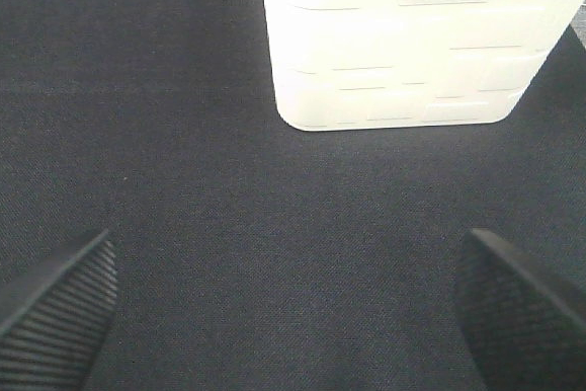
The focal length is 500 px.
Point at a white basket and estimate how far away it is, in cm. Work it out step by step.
Position in the image: (408, 42)
Endpoints: (266, 20), (570, 20)
Size in pixels = 570 − 266 = 304 px
Physical size ≈ 20.9 cm
Distance from the camera = focal length × physical size ÷ size in pixels = 500 × 20.9 ÷ 304 = 34.4 cm
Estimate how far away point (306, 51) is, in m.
0.363
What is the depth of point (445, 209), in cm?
39.9
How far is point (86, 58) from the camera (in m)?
0.506
